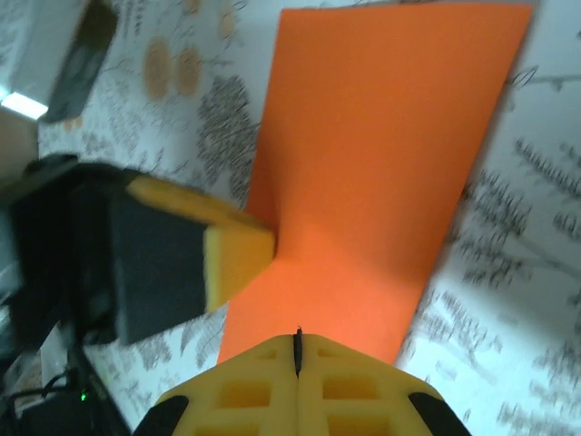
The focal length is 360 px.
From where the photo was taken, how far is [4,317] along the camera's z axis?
0.094m

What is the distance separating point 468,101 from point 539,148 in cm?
2.3

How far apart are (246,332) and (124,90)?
208 mm

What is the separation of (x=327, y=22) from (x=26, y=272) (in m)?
0.131

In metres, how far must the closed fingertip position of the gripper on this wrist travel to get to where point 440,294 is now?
0.052

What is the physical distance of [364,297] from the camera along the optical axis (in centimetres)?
13.4

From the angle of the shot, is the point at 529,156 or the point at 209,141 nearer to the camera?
the point at 529,156

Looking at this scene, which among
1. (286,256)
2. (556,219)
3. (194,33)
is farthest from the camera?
(194,33)

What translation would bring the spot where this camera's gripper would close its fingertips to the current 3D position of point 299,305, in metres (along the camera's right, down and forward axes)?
(0.001, 0.004, 0.065)

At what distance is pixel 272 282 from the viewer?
0.169 metres

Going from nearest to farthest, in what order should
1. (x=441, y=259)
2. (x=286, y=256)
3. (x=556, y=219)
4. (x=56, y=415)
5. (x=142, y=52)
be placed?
(x=556, y=219), (x=441, y=259), (x=286, y=256), (x=142, y=52), (x=56, y=415)

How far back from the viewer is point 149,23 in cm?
23.4

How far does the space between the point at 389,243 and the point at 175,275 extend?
0.077 meters

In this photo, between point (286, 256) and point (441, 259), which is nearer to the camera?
point (441, 259)

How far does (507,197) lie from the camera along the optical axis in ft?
0.321

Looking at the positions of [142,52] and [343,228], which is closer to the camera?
[343,228]

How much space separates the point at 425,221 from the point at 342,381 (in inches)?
2.50

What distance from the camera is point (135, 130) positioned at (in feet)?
0.865

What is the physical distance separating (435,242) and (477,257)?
0.043 feet

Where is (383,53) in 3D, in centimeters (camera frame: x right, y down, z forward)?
(3.1, -5.6, 12.0)

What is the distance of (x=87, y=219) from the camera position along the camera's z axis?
11.8 cm

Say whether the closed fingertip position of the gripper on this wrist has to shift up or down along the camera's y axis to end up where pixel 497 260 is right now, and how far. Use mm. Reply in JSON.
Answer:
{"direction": "up", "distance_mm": 23}

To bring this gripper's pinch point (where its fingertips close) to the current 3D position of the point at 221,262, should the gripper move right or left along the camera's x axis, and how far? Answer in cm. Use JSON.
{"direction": "left", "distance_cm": 2.8}

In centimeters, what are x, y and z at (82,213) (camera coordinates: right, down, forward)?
(-7.0, -0.1, 11.7)

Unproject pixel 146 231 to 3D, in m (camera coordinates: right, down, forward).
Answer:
(-0.050, 0.005, 0.120)

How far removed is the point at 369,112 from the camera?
0.125 meters

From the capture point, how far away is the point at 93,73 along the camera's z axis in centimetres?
12.9
